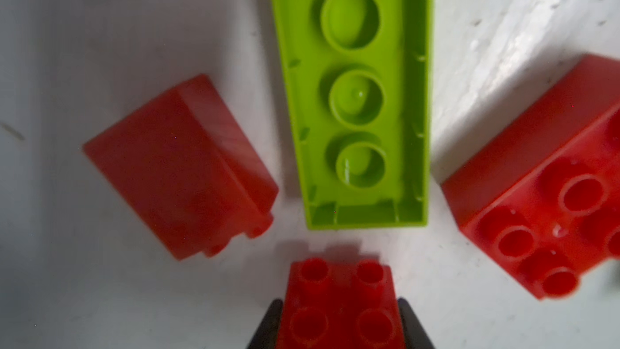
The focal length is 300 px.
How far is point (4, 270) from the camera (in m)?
0.116
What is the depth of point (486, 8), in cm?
7.0
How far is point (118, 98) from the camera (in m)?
0.085
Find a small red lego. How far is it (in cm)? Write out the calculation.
Pixel: (340, 342)
Edge pixels: (277, 335), (404, 335)
Size in pixels = 404 - 277 = 127 px
Real size ≈ 3.2 cm
Depth = focal length · real size / size in pixels = 300 · 3.2 / 127 = 7.6 cm
